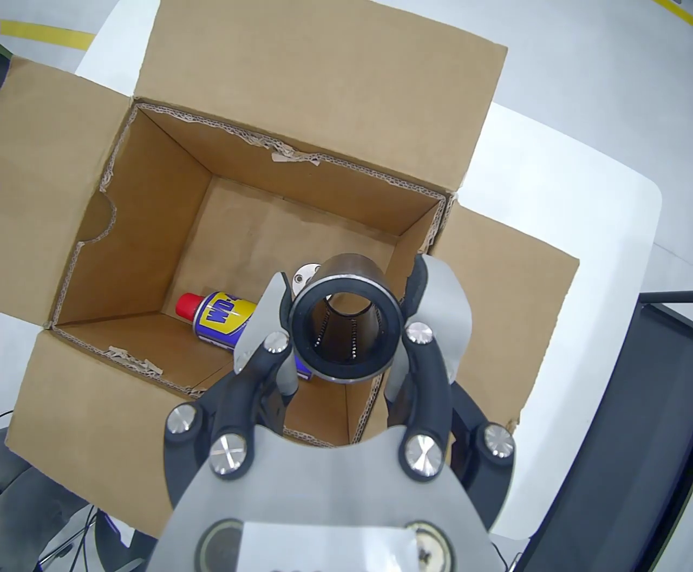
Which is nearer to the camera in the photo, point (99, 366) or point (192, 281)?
point (99, 366)

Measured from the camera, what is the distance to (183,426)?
0.225ft

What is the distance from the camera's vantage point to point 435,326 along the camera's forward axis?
0.088m

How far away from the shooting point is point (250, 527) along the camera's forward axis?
4.4 centimetres

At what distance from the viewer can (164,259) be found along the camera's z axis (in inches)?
13.61

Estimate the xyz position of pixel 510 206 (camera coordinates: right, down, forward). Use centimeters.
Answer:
(25.7, -10.5, 37.5)

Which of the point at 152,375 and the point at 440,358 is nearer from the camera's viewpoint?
the point at 440,358

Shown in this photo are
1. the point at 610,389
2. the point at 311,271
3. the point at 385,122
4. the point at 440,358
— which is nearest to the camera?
the point at 440,358

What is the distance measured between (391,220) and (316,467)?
0.961 ft

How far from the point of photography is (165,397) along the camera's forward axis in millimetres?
210

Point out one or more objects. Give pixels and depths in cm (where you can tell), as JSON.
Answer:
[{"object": "open cardboard box", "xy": [163, 179], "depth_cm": 29.9}, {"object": "small round metal flange", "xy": [304, 278]}, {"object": "white table", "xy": [568, 179], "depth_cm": 37.7}, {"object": "short metal cylinder", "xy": [347, 330]}]

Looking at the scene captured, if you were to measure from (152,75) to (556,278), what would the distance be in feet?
1.325

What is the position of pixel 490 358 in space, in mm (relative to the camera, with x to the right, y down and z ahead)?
(129, 70, 215)

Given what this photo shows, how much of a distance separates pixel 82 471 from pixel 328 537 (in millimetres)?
294

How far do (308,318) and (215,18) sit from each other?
276 millimetres

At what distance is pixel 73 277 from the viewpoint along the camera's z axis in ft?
0.764

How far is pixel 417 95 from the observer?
0.203 meters

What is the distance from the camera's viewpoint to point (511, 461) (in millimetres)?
66
